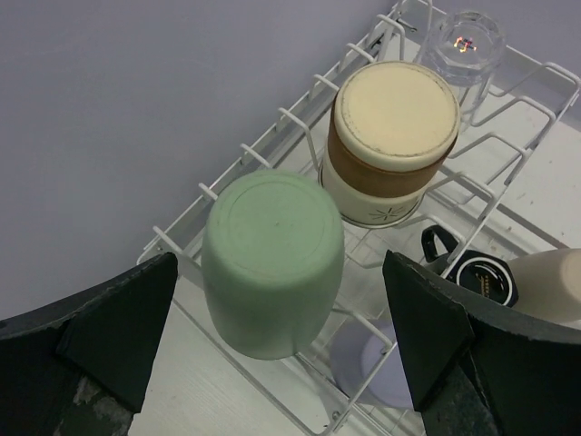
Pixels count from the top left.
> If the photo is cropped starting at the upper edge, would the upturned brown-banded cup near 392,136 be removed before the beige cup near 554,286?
Yes.
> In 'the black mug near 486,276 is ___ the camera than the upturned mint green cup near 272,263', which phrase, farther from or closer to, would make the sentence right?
Farther from.
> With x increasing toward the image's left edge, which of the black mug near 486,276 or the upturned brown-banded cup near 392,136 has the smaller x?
The black mug.
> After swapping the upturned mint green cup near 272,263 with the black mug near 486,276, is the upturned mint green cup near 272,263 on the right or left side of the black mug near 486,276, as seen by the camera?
Right.
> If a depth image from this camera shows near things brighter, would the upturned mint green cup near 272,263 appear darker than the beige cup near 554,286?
No.
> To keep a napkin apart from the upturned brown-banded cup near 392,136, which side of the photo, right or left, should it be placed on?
Left.
